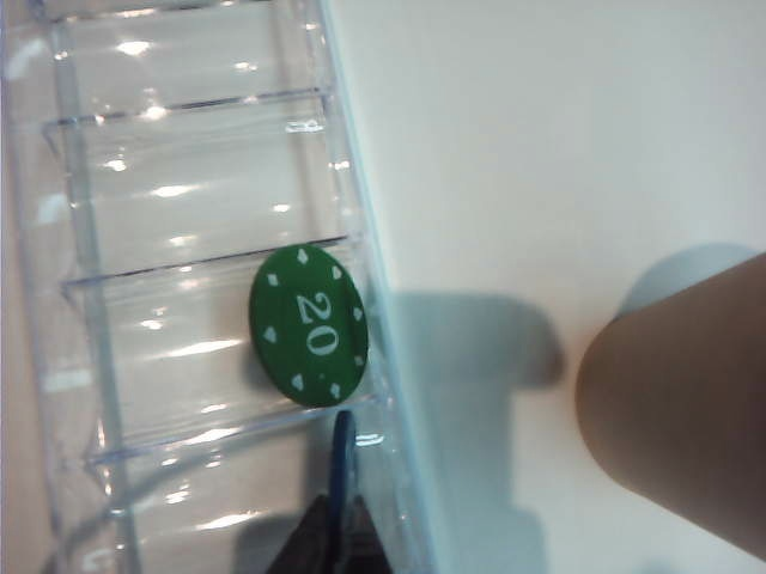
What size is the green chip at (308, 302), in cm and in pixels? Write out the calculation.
True span ~ 4.0 cm
Edge pixels: (308, 244), (308, 407)
Span in pixels = 407 - 244 = 163 px
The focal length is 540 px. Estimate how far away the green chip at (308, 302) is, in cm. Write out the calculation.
Depth = focal length * true span / span in pixels = 540 * 4.0 / 163 = 13.3 cm
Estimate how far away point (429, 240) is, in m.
0.162
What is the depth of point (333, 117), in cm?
16.3
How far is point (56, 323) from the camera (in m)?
0.144
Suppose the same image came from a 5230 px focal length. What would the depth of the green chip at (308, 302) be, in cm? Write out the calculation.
Depth = focal length * true span / span in pixels = 5230 * 4.0 / 163 = 128.3 cm
